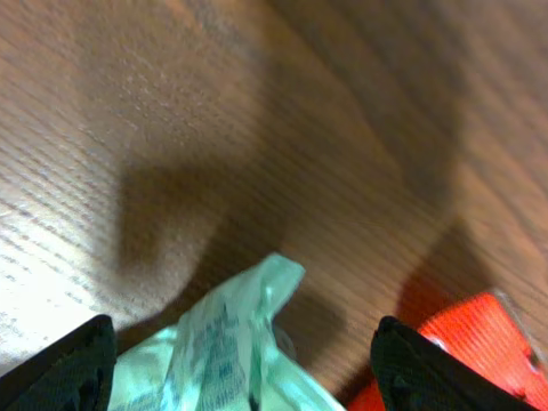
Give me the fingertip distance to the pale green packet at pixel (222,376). 17 mm
